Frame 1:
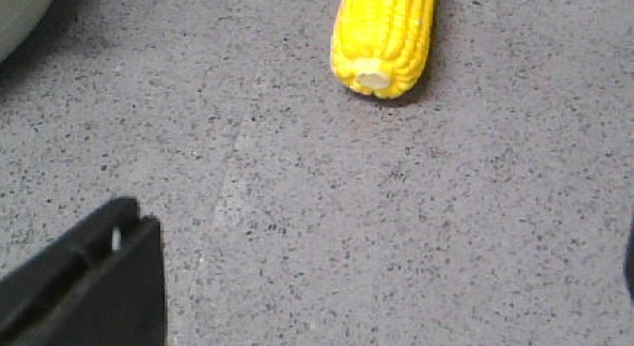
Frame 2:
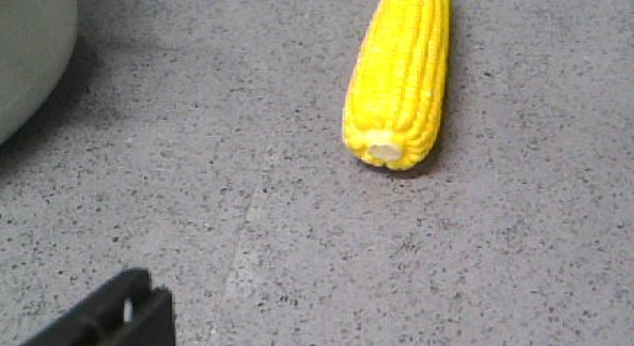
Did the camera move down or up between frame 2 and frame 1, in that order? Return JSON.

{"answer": "down"}

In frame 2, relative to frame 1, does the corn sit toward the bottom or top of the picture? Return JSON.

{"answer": "bottom"}

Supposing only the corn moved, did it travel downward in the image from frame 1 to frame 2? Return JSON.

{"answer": "yes"}

